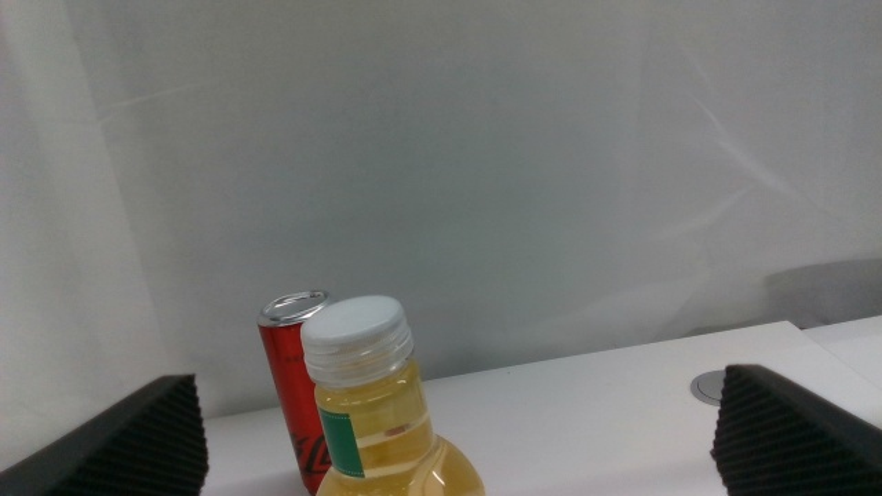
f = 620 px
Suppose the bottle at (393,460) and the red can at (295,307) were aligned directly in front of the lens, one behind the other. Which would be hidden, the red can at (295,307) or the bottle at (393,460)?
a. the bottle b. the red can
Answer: b. the red can
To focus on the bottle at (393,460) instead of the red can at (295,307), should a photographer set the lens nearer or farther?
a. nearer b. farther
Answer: a. nearer
